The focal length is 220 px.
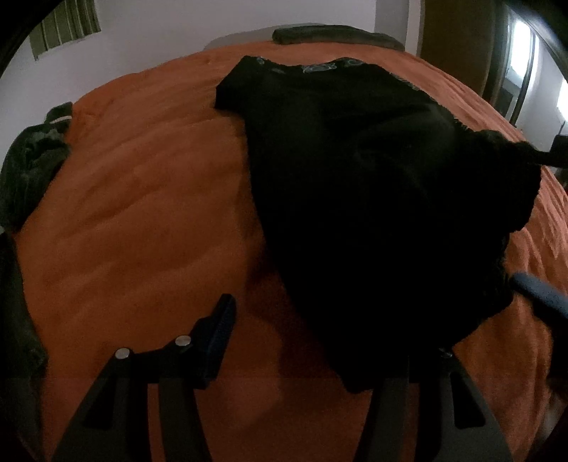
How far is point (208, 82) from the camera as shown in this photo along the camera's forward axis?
1.109 feet

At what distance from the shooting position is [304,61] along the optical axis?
0.386 meters

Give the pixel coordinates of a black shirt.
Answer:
(355, 177)

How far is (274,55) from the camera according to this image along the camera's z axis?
425mm

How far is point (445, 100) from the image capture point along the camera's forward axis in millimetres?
299
